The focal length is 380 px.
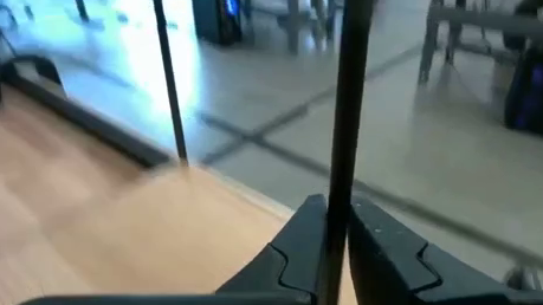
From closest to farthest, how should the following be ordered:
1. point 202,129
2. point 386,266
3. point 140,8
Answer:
point 386,266 → point 202,129 → point 140,8

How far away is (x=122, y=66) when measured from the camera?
3.156 m

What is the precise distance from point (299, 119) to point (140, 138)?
6.305ft

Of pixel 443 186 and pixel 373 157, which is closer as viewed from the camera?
pixel 443 186

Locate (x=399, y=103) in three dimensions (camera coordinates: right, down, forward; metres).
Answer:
(0.839, -0.322, 2.444)

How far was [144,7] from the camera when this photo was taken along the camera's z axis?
459.7cm

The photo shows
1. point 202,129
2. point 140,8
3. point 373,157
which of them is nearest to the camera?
point 373,157

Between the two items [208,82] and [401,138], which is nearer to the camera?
[401,138]

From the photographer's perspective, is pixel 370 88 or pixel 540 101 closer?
pixel 540 101

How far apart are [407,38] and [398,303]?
12.885 feet

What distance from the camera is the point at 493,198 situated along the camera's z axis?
1621 mm

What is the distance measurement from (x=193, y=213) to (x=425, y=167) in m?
1.766

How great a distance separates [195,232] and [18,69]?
49.6cm

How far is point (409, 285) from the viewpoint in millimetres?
59

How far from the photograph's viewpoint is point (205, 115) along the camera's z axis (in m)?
2.401

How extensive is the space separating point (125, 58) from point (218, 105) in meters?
1.319

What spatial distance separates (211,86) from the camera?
2.761 metres

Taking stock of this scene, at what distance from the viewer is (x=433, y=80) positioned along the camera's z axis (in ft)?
8.988

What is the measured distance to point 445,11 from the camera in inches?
95.90

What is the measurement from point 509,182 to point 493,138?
1.353 ft

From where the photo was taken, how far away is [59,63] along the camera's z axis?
3.273m

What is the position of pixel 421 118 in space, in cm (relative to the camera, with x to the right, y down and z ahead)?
(91.8, -20.6, 226.2)

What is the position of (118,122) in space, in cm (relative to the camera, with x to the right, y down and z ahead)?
(-17.1, -3.4, 44.9)
